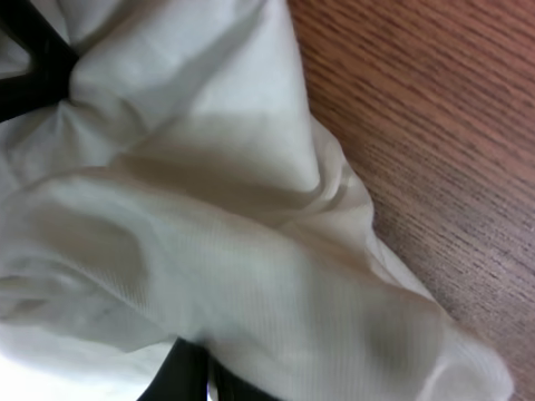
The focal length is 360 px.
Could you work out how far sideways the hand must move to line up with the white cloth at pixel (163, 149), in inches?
Left by 0.6 in.
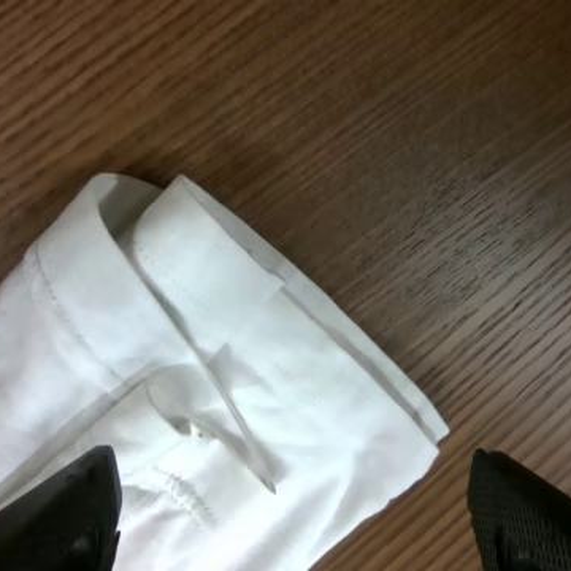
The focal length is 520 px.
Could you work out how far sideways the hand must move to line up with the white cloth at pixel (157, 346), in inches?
Left by 1.8 in.
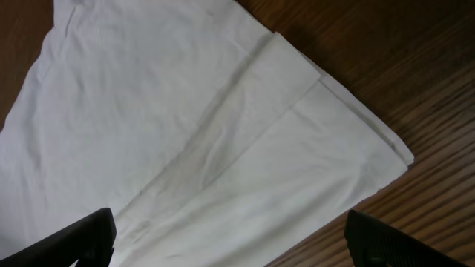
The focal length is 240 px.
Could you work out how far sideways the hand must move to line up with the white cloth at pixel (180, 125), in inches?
Left by 2.0 in.
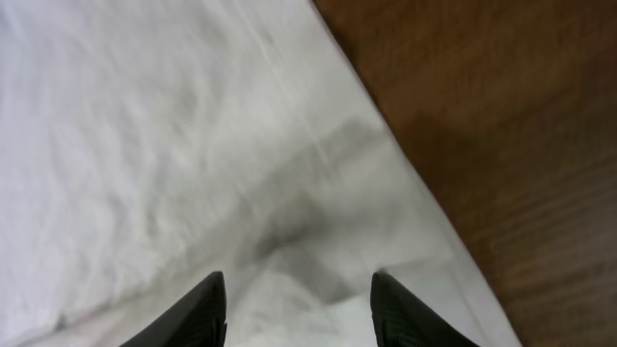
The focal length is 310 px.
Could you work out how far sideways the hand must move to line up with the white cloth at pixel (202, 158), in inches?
Left by 1.7 in.
